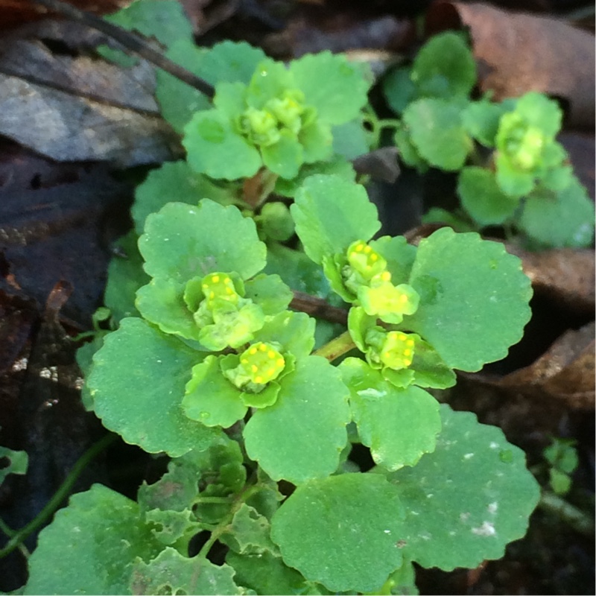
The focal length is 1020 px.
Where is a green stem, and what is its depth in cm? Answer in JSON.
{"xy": [227, 519], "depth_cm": 12.4}
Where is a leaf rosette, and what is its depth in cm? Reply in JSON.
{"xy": [275, 118], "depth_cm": 13.9}
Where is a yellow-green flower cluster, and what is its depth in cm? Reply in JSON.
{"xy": [377, 284], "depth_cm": 11.8}
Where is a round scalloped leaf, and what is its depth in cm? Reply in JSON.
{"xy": [465, 496], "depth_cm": 13.1}
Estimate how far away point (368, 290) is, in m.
0.117
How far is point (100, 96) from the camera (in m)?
0.151
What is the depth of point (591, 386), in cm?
15.5
